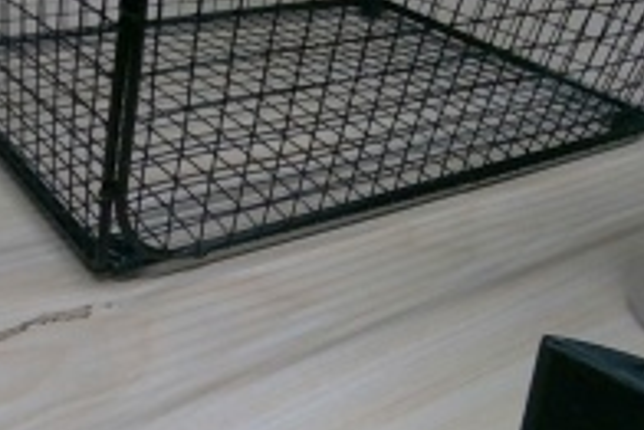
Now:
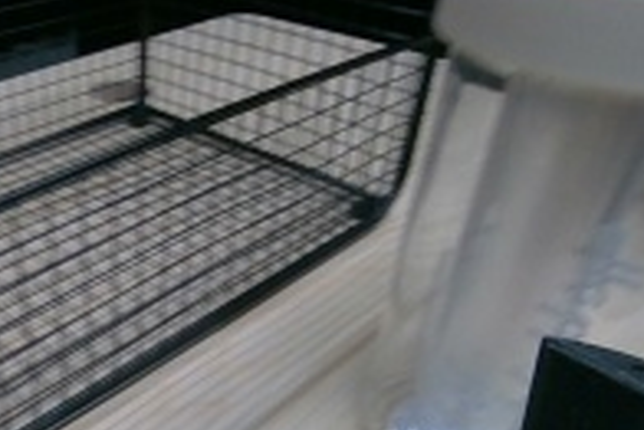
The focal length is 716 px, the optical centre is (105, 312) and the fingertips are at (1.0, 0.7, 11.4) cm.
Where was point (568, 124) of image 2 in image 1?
out of view
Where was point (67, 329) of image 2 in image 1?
[310, 154]
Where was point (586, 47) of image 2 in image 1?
out of view
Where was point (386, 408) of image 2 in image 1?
out of view
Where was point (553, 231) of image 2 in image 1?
out of view
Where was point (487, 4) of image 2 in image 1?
out of view
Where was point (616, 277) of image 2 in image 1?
out of view
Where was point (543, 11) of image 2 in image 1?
out of view
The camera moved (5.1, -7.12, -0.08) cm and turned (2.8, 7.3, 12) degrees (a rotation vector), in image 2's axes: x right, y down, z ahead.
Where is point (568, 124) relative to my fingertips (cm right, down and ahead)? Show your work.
In image 1: out of view, so can't triangulate
Estimated depth ≈ 15.9 cm
Right of the camera = (x − centre x) × depth ÷ focal length = (568 − 105) × 15.9 ÷ 716 = 10.3 cm
Down from the camera = (y − centre y) × depth ÷ focal length = (124 − 312) × 15.9 ÷ 716 = -4.2 cm
Offset = (right, down, depth) − fingertips = (10.3, -4.2, 15.9) − (1.0, 0.7, 11.4) = (9.3, -4.9, 4.5) cm
Is that point where the fingertips would close? no
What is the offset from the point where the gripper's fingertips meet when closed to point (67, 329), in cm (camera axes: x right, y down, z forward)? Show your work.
In image 1: (310, 154)
Lens distortion: small
Corrected for the turn = (310, 154) rotated by (-2.8, -7.3, -12) degrees = (181, 165)
Disparity in y = 165 − 329 = -164 px
Pixels from centre = 165 − 312 = -147 px
Depth = (focal length × move down − pixels from centre × move ahead) ÷ disparity = (716 × (-7.12) − (-147) × (-0.08)) ÷ (-164) = (-5097.92 − 11.76) ÷ (-164) = -5109.68 ÷ (-164) = 31.2 cm
Right of the camera = (x − centre x) × depth ÷ focal length = (67 − 105) × 31.2 ÷ 716 = -1.7 cm
Down from the camera = (y − centre y) × depth ÷ focal length = (329 − 312) × 31.2 ÷ 716 = 0.7 cm
Offset = (right, down, depth) − fingertips = (-1.7, 0.7, 31.2) − (1.0, 0.7, 11.4) = (-2.7, 0.0, 19.8) cm
Is that point where the fingertips would close? no
